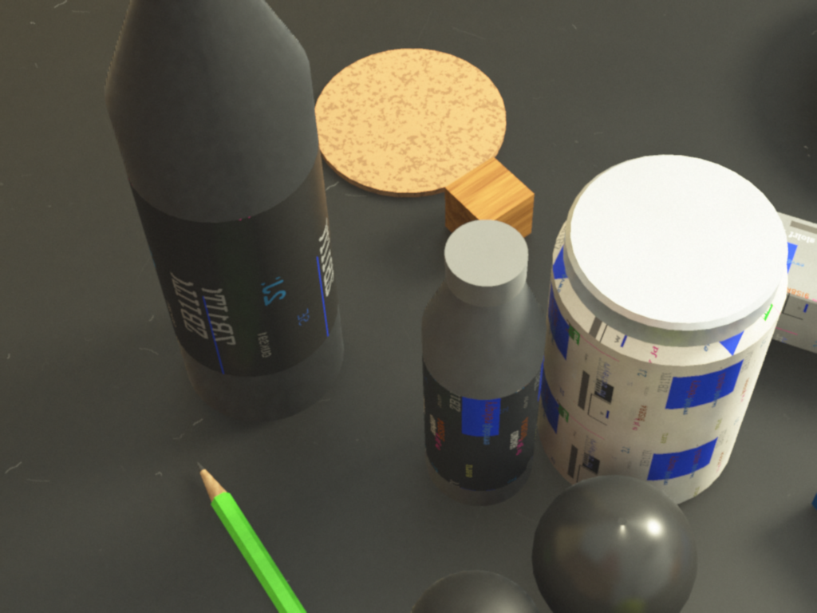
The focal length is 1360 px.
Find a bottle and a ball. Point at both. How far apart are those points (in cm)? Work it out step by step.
Bottle: pixel (482, 366), depth ≈ 51.2 cm
Ball: pixel (614, 549), depth ≈ 52.1 cm
Difference across the image ≈ 8.7 cm
Depth difference = 52.1 - 51.2 = 0.9 cm
Straight-line distance = √(difference across the image² + depth difference²) = √(8.7² + 0.9²) = 8.7 cm
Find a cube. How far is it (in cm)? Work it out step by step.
Location: (489, 199)
Edge pixels: (445, 193), (533, 199)
Span in the image = √((533 - 445)² + (199 - 193)²) = 88 px
Real span ≈ 4.3 cm
Distance = focal length × real span / span in the image = 1360 × 4.3 / 88 = 66.5 cm
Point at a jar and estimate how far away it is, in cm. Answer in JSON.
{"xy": [658, 322], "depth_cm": 48.6}
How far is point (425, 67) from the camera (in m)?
0.753
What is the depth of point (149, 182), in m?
0.500
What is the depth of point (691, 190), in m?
0.519
